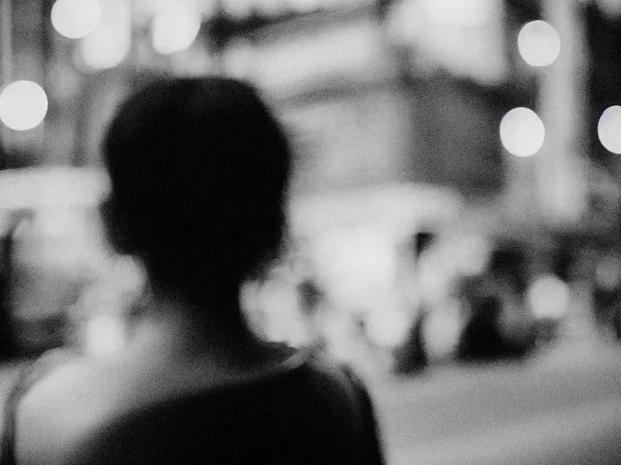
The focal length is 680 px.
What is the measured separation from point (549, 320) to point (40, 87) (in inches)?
305

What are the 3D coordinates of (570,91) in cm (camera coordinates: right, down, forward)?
(531, -289, 1387)

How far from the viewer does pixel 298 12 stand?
34.5ft

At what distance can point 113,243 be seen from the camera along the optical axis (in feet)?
3.45

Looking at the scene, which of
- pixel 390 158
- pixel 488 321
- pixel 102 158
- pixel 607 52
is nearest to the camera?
pixel 102 158

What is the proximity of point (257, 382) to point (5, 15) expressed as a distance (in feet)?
29.5

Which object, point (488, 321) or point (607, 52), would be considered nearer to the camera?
point (488, 321)

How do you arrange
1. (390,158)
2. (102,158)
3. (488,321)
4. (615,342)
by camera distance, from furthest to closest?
(390,158) > (615,342) > (488,321) > (102,158)

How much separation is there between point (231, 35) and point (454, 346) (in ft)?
22.4

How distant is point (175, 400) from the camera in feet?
2.75

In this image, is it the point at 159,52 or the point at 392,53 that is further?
the point at 392,53

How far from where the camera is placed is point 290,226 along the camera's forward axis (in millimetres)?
1175

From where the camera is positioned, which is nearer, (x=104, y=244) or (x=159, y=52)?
(x=104, y=244)

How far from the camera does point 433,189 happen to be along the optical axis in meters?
11.8

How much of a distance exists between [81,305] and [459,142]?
8.70m

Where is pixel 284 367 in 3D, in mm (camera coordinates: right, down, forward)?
(-35, 179, 898)

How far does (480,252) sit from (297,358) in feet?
23.8

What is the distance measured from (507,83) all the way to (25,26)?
9.04m

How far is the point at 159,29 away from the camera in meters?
8.92

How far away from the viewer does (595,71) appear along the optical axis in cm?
1755

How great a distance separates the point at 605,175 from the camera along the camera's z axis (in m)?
15.3

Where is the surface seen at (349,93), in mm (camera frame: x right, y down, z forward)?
(687, -2452, 11917)

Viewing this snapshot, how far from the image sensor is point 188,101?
0.94 meters
